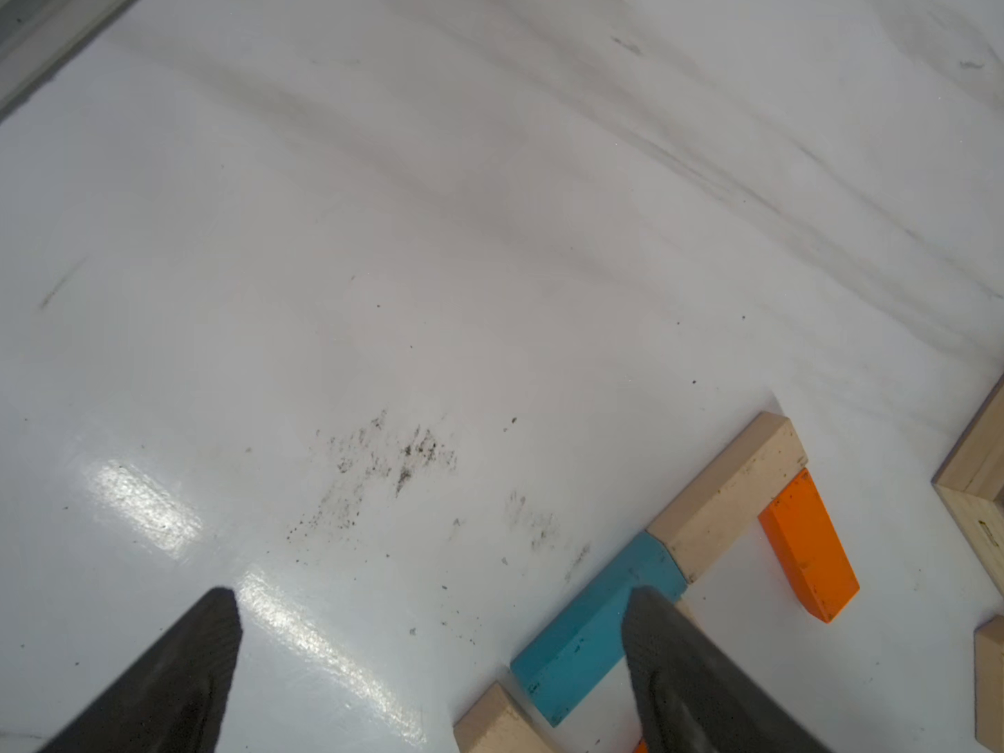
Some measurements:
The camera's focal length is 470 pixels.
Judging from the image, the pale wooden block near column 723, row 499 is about 9 cm long.
